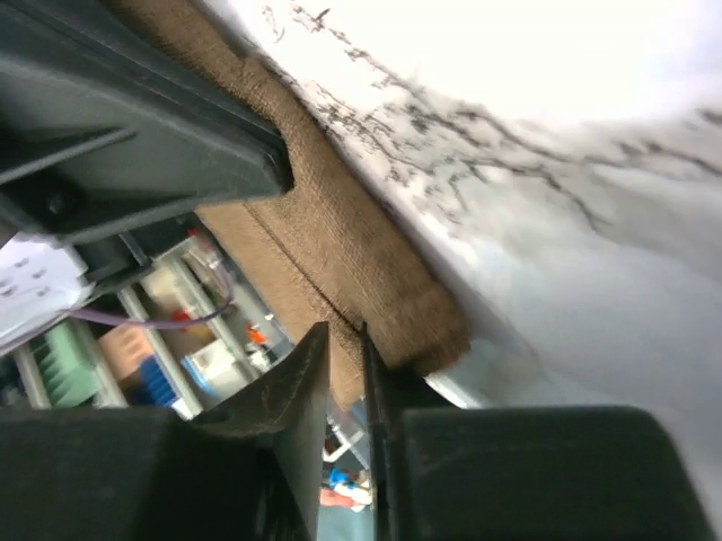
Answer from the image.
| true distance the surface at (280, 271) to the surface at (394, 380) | 8 cm |
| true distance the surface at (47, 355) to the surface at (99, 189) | 290 cm |
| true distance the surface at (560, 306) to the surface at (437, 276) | 3 cm |
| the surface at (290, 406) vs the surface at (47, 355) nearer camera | The surface at (290, 406) |
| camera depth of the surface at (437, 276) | 10 cm |
